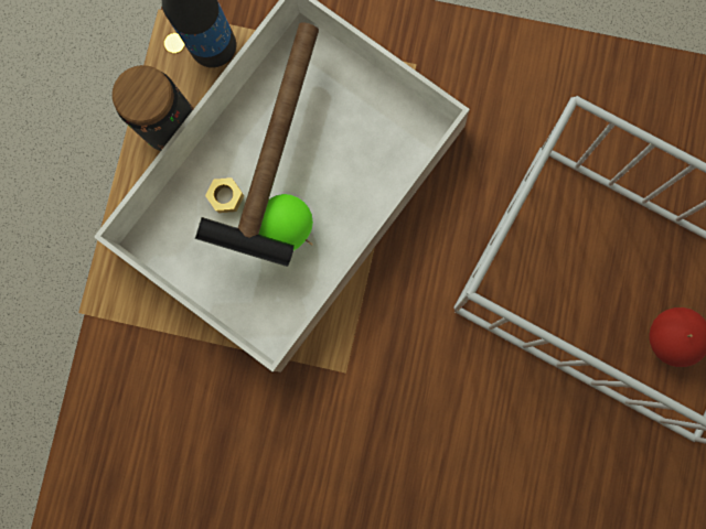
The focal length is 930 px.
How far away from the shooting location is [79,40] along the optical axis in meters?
2.059

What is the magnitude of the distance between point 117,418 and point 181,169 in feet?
1.032

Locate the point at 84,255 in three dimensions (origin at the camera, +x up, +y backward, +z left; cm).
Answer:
(2.0, -200.3, 56.7)

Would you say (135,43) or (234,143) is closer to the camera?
(234,143)

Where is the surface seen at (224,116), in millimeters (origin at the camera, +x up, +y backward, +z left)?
(186, -1177, 161)

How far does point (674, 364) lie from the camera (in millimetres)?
1076

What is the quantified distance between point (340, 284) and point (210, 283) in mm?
170

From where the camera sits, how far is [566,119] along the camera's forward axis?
0.936m

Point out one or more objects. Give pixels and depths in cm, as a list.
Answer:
- nut (217, 187): 115.2 cm
- hammer (267, 165): 107.9 cm
- jar (150, 104): 104.9 cm

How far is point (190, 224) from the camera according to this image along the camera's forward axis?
116.3 centimetres

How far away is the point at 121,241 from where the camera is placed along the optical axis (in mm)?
1165

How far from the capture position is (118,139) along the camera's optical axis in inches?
79.88

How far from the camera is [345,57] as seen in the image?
1.178 m

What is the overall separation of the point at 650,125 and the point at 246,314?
0.555 metres

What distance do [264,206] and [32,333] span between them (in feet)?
3.588

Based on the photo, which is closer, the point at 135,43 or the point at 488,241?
the point at 488,241

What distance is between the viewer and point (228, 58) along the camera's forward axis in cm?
118.3

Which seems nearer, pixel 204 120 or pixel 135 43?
pixel 204 120
